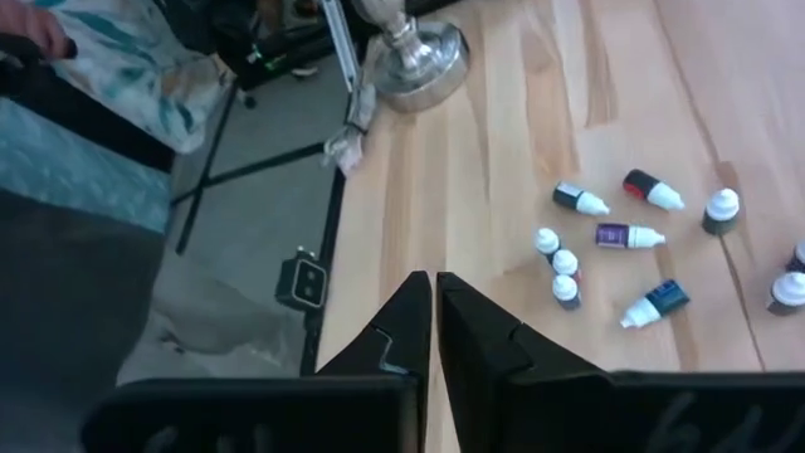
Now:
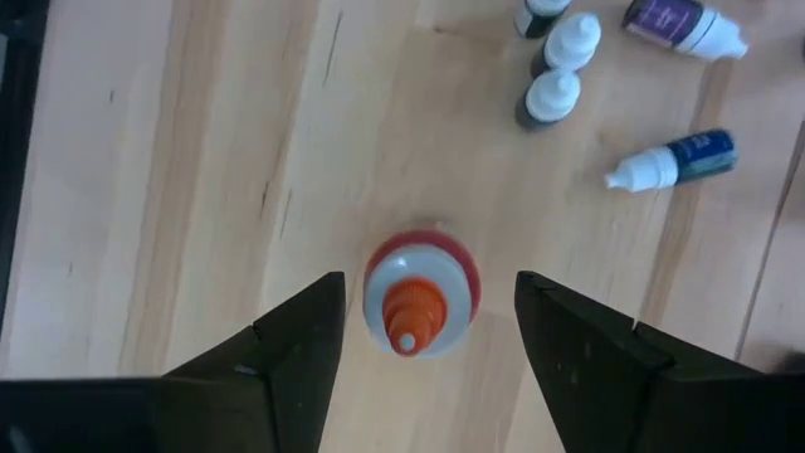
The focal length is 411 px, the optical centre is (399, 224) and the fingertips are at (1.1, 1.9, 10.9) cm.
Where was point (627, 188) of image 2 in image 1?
[634, 325]
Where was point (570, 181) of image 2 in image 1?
[603, 331]
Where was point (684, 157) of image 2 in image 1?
[655, 299]
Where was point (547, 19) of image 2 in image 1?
[551, 254]
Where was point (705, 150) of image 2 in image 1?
[664, 292]
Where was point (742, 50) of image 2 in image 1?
[662, 238]
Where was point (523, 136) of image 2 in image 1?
[568, 313]
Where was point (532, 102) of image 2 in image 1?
[555, 292]
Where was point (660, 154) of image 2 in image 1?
[642, 301]
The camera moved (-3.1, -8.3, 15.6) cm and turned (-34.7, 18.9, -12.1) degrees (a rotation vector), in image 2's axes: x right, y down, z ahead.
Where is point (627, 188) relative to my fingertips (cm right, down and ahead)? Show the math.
In image 1: (634, 325)
Lens distortion: small
Without the rotation = (634, 325) rotated by (34.7, -18.9, 12.1) degrees = (480, 100)
Shift in x = 480 - 627 = -147 px
Pixels from centre = 480 - 399 = 81 px
Depth = (focal length * move right - pixels from centre * move ahead) / shift = (411 * (-3.1) - 81 * 15.6) / (-147) = (-1274.1 - 1263.6) / (-147) = -2537.7 / (-147) = 17.3 cm
Right of the camera = (x - centre x) * depth / focal length = (627 - 399) * 17.3 / 411 = 9.6 cm
Down from the camera = (y - centre y) * depth / focal length = (188 - 224) * 17.3 / 411 = -1.5 cm
From the fingertips = (right, down, depth) - fingertips = (9.6, -1.5, 17.3) - (1.1, 1.9, 10.9) = (8.5, -3.4, 6.4) cm
Between the fingers? no
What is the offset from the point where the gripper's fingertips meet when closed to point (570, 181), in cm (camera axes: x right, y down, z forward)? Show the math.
In image 1: (603, 331)
Lens distortion: small
Without the rotation = (603, 331) rotated by (34.7, -18.9, 12.1) degrees = (453, 99)
Shift in x = 453 - 570 = -117 px
Pixels from centre = 453 - 399 = 54 px
Depth = (focal length * move right - pixels from centre * move ahead) / shift = (411 * (-3.1) - 54 * 15.6) / (-117) = (-1274.1 - 842.4) / (-117) = -2116.5 / (-117) = 18.1 cm
Right of the camera = (x - centre x) * depth / focal length = (570 - 399) * 18.1 / 411 = 7.5 cm
Down from the camera = (y - centre y) * depth / focal length = (181 - 224) * 18.1 / 411 = -1.9 cm
From the fingertips = (right, down, depth) - fingertips = (7.5, -1.9, 18.1) - (1.1, 1.9, 10.9) = (6.4, -3.8, 7.2) cm
Between the fingers? no
